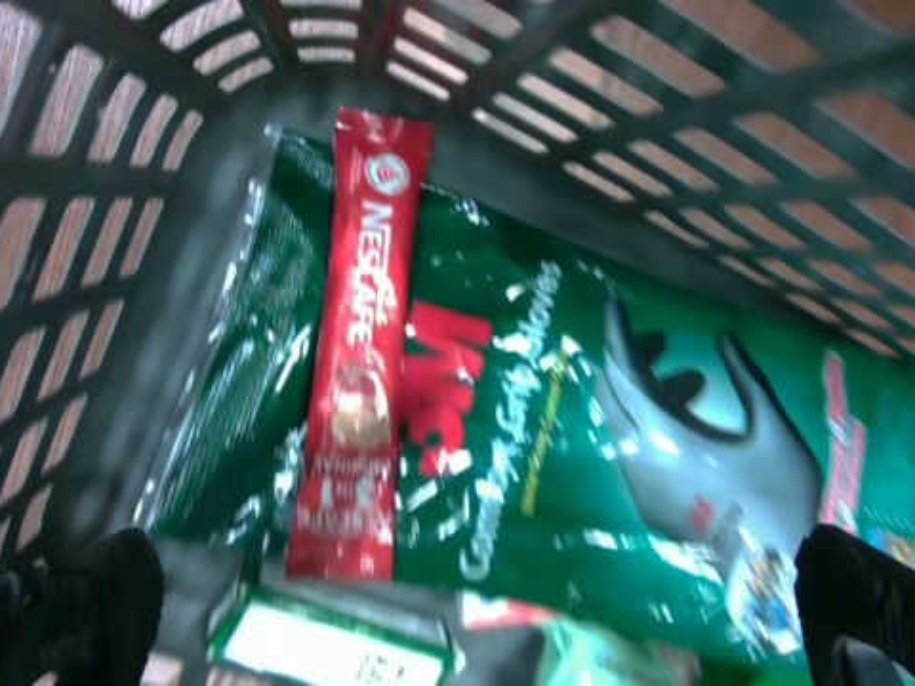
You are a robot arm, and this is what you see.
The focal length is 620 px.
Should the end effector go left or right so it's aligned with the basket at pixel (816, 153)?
Right
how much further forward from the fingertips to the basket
0.055m
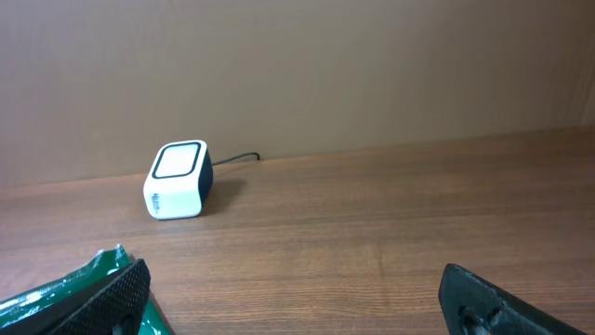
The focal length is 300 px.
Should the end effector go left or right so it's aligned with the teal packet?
Left
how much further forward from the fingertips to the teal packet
0.165m
